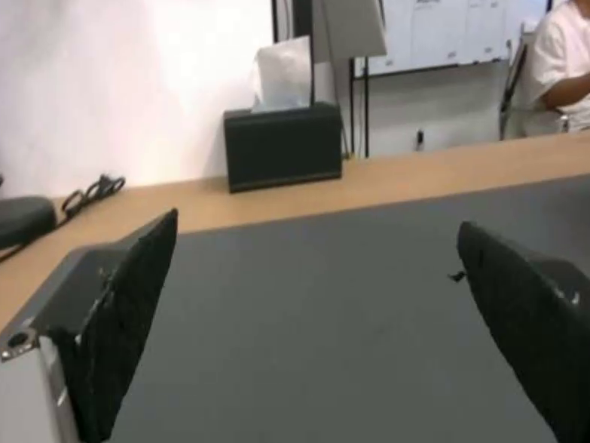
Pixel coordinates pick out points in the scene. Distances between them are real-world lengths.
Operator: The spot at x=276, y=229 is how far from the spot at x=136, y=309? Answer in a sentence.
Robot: A straight line from the spot at x=136, y=309 to the spot at x=276, y=229 would be 0.373 m long.
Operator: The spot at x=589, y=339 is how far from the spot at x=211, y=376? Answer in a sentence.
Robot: A straight line from the spot at x=211, y=376 to the spot at x=589, y=339 would be 0.231 m long.
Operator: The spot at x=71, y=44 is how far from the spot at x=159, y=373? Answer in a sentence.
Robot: A straight line from the spot at x=159, y=373 to the spot at x=71, y=44 would be 0.571 m long.
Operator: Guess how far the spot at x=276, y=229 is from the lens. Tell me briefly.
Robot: The depth of the spot at x=276, y=229 is 0.475 m.
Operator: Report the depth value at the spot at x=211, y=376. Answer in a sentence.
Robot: The camera is separated from the spot at x=211, y=376 by 0.261 m.
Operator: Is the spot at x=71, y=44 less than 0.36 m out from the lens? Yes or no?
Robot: No.
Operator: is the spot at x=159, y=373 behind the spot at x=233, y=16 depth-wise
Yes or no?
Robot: No.
